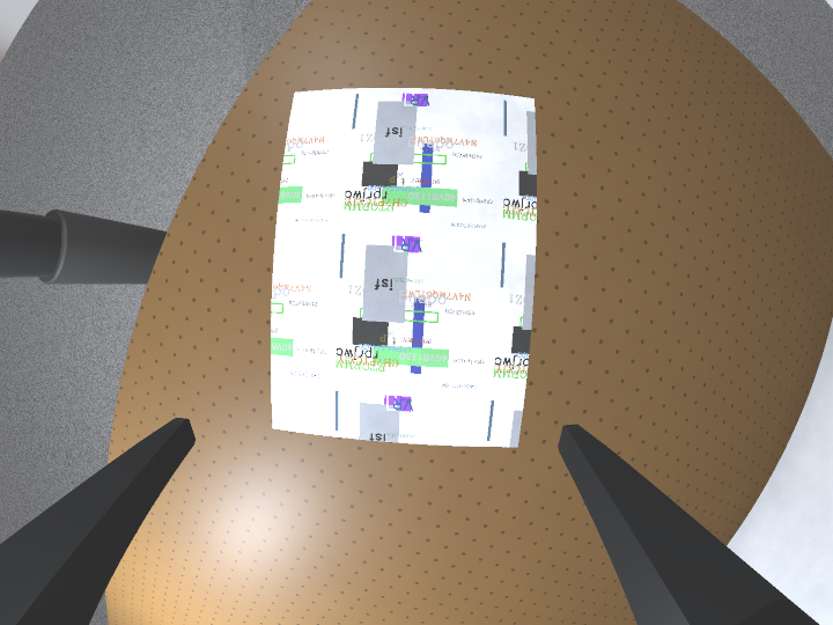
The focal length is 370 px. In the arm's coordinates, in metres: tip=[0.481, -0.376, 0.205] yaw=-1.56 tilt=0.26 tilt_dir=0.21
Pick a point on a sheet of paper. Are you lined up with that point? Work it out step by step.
Sheet of paper: at (405, 266)
Where the gripper would land: (409, 337)
Gap right in the picture: about -0.002 m
Gap up in the picture: about 0.054 m
Picture right, in the arm's axes = (cos(yaw), sin(yaw)) = (cos(-1.56), sin(-1.56)) = (0.011, -1.000)
Picture up, in the arm's axes = (-sin(yaw), cos(yaw)) = (1.000, 0.011)
Move = gap right * picture right + gap up * picture up = -0.002 * (0.011, -1.000) + 0.054 * (1.000, 0.011) = (0.054, 0.003) m
Target = tip + move = (0.481, -0.376) + (0.054, 0.003) = (0.535, -0.373) m
Distance to move = sqrt(0.054^2 + 0.003^2) = 0.054 m
Lined up (within 0.02 m)? 0.054 >= 0.02, so no
